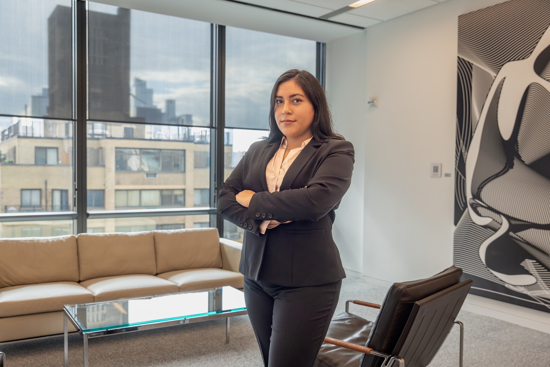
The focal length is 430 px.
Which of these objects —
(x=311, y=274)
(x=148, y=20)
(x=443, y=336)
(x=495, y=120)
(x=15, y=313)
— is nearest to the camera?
(x=311, y=274)

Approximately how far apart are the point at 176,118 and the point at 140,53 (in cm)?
81

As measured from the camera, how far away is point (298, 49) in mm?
6031

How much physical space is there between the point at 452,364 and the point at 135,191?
3607 mm

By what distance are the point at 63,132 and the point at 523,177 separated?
450cm

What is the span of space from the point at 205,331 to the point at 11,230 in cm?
232

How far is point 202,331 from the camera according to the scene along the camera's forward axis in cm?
362

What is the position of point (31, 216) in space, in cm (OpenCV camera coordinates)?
(-248, 33, 440)

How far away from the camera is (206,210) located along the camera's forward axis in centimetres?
535

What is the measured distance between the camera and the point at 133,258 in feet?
13.3

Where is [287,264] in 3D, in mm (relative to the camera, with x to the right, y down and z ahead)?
(40, 257, 1374)

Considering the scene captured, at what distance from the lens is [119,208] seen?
4859 millimetres

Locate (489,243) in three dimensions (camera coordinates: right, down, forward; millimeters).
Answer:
(2000, 559, 4031)

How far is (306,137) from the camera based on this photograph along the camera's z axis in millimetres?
1550

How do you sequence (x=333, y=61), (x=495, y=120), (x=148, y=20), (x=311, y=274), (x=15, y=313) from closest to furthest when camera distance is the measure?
(x=311, y=274), (x=15, y=313), (x=495, y=120), (x=148, y=20), (x=333, y=61)

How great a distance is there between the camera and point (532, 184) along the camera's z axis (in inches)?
147

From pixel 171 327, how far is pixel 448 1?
4162mm

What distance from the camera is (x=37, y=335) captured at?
10.4 ft

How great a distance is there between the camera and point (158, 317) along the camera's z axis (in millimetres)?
2840

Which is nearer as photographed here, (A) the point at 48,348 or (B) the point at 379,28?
(A) the point at 48,348

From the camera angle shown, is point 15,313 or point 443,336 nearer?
point 443,336

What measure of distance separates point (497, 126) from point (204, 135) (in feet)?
10.6

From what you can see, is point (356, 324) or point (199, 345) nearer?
point (356, 324)
